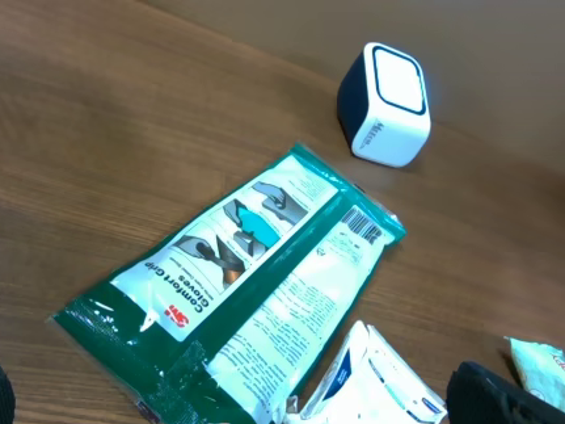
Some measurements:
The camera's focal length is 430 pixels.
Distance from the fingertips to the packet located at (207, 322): 0.179 m.
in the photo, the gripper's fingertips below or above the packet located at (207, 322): Below.
